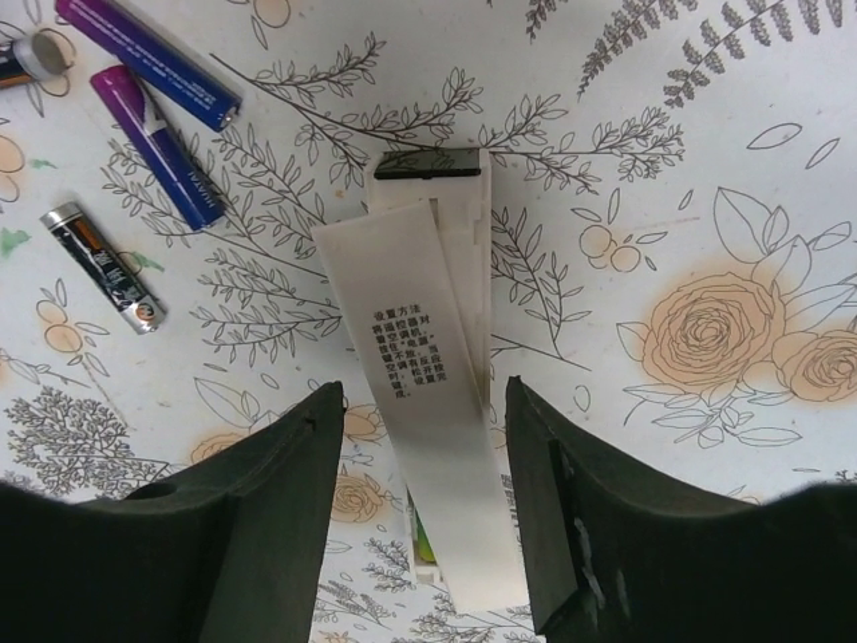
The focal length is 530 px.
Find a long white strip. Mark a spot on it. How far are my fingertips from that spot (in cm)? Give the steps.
Where the fingertips would meet: at (424, 395), depth ≈ 14.9 cm
Long white strip: at (384, 264), depth ≈ 12.5 cm
Ahead = object depth - fingertip depth = 12.5 - 14.9 = -2.4 cm
Right of the fingertips ≈ -0.9 cm
Down from the fingertips ≈ -3.4 cm
Total distance = √(ahead² + right² + down²) = √((-2.4)² + (-0.9)² + (-3.4)²) = 4.3 cm
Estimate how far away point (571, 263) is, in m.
0.151
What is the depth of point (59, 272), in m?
0.164
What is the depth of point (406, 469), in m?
0.155
